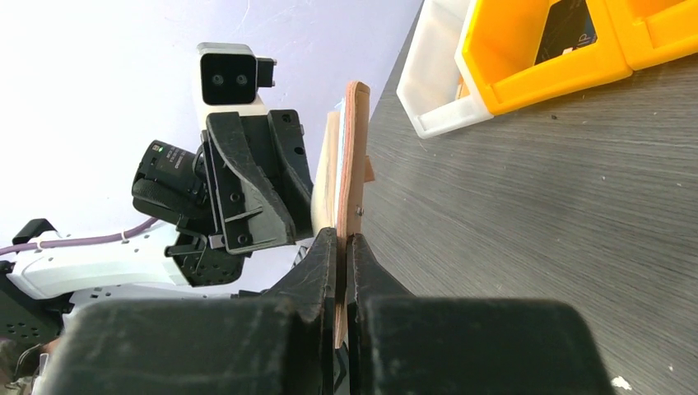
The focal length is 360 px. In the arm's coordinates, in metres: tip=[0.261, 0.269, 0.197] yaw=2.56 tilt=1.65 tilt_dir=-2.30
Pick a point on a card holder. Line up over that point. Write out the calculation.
Card holder: at (356, 148)
Spot straight below the gripper: (609, 343)
Error right in the picture: about 0.039 m (measured in the arm's xy plane; from this camera angle, the point appears left of the landing spot)
Error up in the picture: about 0.003 m
Picture right, in the arm's axes = (cos(yaw), sin(yaw)) = (cos(2.56), sin(2.56)) = (-0.836, 0.549)
Picture up, in the arm's axes = (-sin(yaw), cos(yaw)) = (-0.549, -0.836)
Move = error right * picture right + error up * picture up = 0.039 * (-0.836, 0.549) + 0.003 * (-0.549, -0.836) = (-0.034, 0.019) m
New position = tip + move = (0.261, 0.269) + (-0.034, 0.019) = (0.227, 0.288) m
Distance to move = sqrt((-0.034)^2 + 0.019^2) = 0.039 m
Lined up before the move (within 0.02 m)? 0.039 >= 0.02, so no
